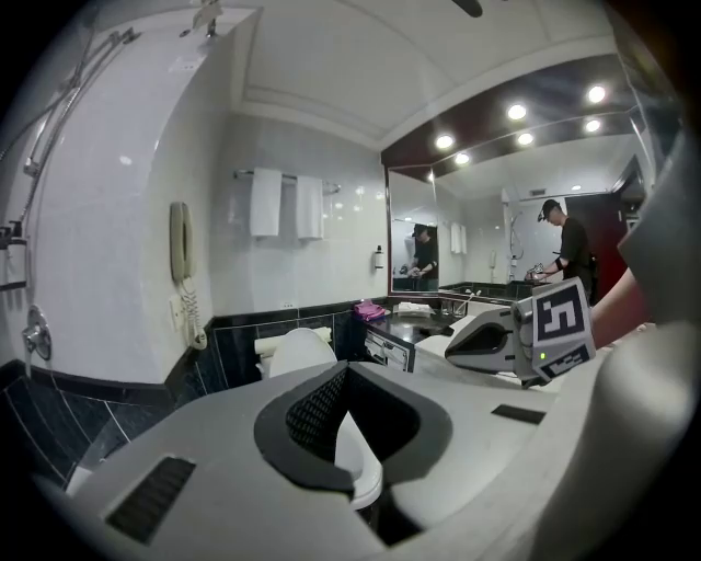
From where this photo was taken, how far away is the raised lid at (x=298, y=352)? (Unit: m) Roughly 0.745 m from the viewpoint.
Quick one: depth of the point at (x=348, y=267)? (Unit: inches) It's about 43.2 in away.
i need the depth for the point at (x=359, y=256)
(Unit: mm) 1134 mm.
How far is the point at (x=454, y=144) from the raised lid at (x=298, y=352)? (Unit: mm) Roughly 1655 mm in a straight line.
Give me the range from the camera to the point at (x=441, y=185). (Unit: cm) It's 128.6 cm away.
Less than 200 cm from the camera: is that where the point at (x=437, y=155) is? yes
